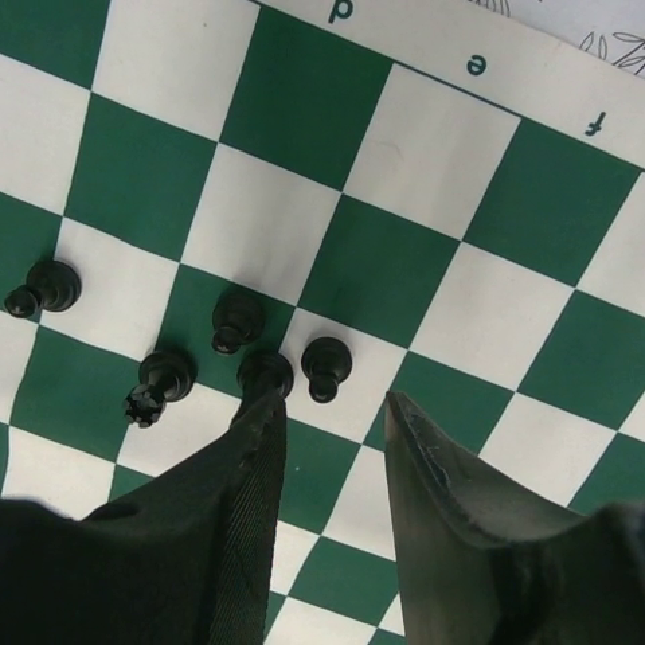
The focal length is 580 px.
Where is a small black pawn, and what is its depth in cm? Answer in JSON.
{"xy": [50, 289], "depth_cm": 16.8}
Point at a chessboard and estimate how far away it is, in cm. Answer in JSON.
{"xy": [587, 268], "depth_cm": 16.9}
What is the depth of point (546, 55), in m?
0.149
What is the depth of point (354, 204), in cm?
16.5
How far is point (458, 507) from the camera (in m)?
0.074
